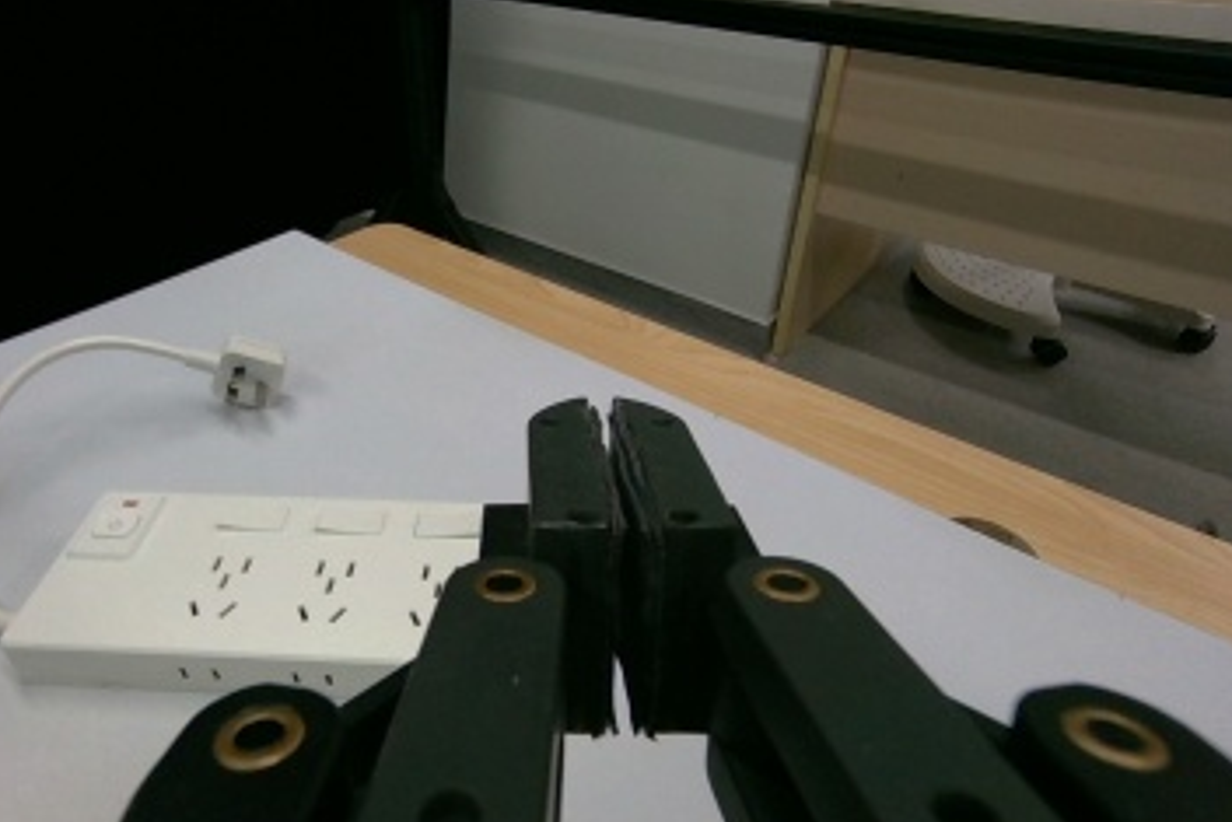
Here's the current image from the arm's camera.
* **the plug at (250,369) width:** 3.3 cm
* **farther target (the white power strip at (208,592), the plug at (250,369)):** the plug
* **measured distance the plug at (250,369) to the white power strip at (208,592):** 15.7 cm
